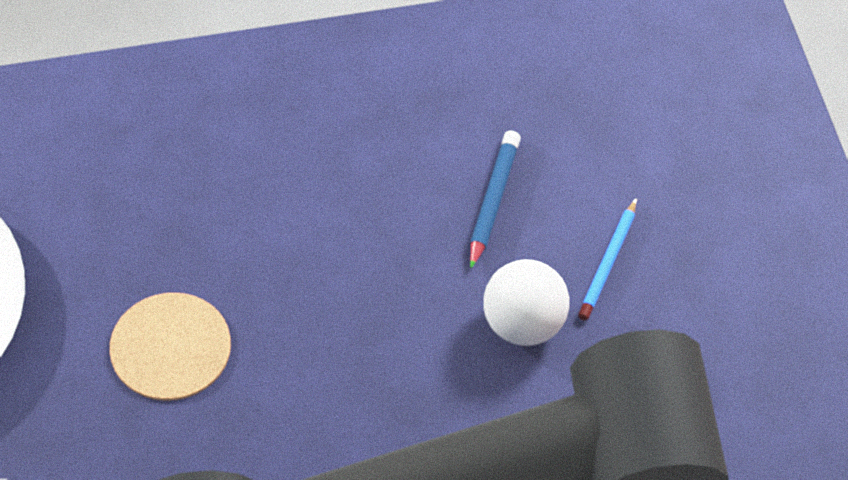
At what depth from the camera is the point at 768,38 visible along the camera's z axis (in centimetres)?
161.8

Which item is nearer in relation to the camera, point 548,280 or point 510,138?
point 548,280

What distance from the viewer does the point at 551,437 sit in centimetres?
109.3

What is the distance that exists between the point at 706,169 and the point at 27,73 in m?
0.587

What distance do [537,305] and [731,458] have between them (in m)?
0.190

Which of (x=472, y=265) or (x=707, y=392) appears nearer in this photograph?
(x=707, y=392)

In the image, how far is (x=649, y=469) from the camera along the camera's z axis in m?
1.058

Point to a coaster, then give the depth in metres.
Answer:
(170,346), 1.434 metres

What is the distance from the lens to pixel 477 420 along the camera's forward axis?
1.412 metres

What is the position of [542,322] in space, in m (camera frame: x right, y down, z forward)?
(0.091, 0.063, 1.402)

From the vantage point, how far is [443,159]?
1.540m

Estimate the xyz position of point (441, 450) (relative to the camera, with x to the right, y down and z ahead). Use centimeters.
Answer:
(1.1, 12.8, 110.8)

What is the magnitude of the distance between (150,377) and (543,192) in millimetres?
360

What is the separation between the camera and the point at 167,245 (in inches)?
58.56

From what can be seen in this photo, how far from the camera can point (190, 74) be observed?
5.182 feet

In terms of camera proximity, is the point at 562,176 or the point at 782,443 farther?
the point at 562,176

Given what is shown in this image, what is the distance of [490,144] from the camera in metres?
1.549

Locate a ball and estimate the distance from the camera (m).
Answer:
[526, 302], 1.396 m

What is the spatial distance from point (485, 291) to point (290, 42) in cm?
32.0
